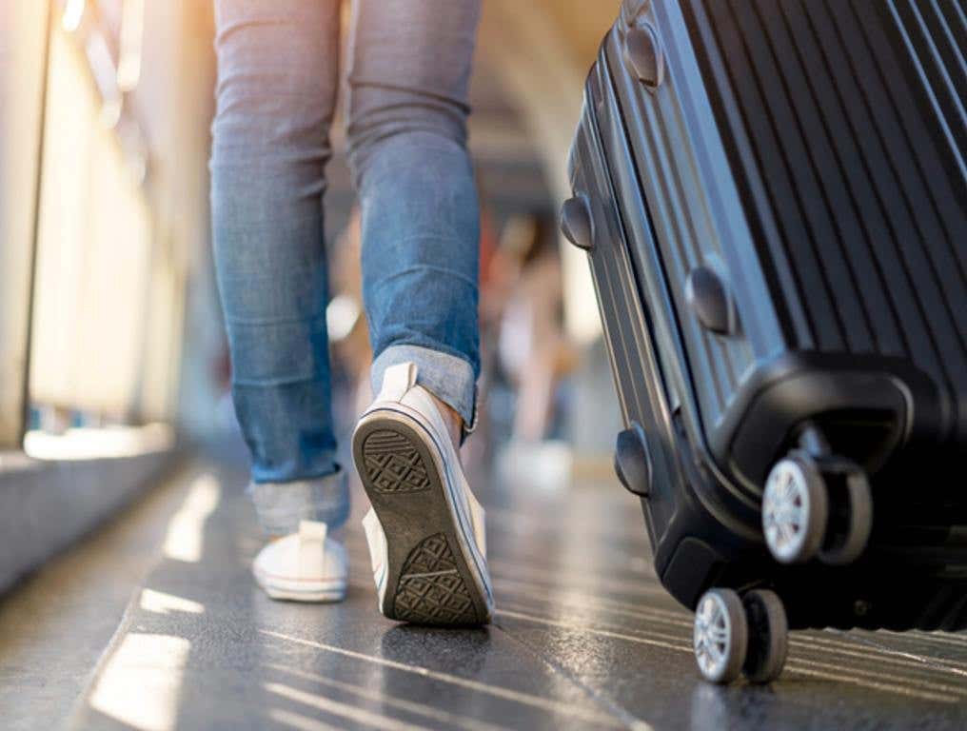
Depth estimate for the suitcase wheel at (817, 509), please.
About 99.6 centimeters.
Depth estimate for the white sneaker at (421, 509), please.
About 124.8 centimeters.
Depth estimate for the black rubber tire at (765, 636), please.
About 110.5 centimeters.
Depth estimate for the surface at (603, 259), please.
About 127.7 centimeters.
Depth estimate for the surface at (917, 200), please.
About 113.2 centimeters.
Depth estimate for the surface at (274, 509), please.
About 145.2 centimeters.
